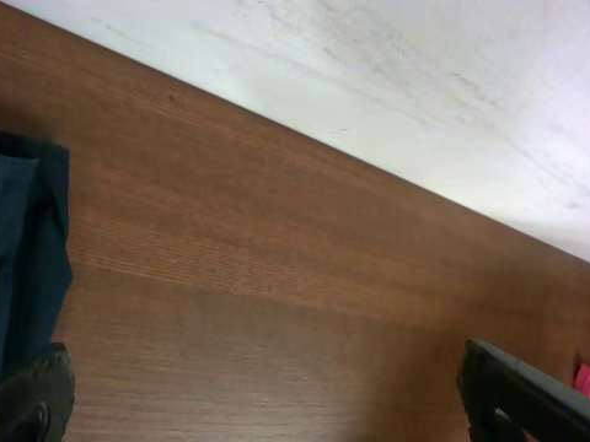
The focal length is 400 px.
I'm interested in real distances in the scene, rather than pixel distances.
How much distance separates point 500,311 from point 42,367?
55.2 cm

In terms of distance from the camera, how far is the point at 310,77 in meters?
0.273

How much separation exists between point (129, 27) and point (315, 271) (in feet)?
0.779

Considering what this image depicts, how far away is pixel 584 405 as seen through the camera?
0.217ft

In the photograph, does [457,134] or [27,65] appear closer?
[27,65]

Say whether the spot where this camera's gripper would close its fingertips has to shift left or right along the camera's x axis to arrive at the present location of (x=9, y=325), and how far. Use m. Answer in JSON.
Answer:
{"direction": "left", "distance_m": 0.148}

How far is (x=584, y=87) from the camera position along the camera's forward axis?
244mm

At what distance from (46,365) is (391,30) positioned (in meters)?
0.219

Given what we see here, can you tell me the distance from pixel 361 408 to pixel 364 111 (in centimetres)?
27.0

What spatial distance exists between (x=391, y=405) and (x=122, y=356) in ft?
0.886

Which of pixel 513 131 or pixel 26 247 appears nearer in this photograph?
pixel 26 247

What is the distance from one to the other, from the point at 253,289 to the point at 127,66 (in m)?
0.192

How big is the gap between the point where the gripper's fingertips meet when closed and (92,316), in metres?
0.204

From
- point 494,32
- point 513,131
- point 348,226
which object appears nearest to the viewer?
point 494,32

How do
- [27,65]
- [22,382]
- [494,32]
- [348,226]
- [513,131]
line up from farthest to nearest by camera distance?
[348,226]
[513,131]
[27,65]
[494,32]
[22,382]

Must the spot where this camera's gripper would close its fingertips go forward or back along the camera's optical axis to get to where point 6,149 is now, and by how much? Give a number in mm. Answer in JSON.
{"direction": "forward", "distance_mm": 114}

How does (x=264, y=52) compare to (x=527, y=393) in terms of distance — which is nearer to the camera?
(x=527, y=393)

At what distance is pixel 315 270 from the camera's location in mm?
360

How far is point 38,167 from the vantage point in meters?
0.215

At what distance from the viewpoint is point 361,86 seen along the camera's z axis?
10.82 inches

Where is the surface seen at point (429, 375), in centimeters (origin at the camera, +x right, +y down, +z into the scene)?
(14.4, 16.6, 43.7)

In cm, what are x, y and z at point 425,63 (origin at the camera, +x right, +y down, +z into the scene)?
(7.7, -9.4, 24.1)

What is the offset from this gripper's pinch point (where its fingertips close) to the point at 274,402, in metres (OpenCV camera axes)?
(-0.010, 0.115, 0.231)

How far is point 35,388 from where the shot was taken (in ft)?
0.252

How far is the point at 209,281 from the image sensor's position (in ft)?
0.989

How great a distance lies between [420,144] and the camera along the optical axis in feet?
1.143

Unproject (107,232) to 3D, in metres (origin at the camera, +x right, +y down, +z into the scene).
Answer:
(-0.127, 0.008, 0.262)
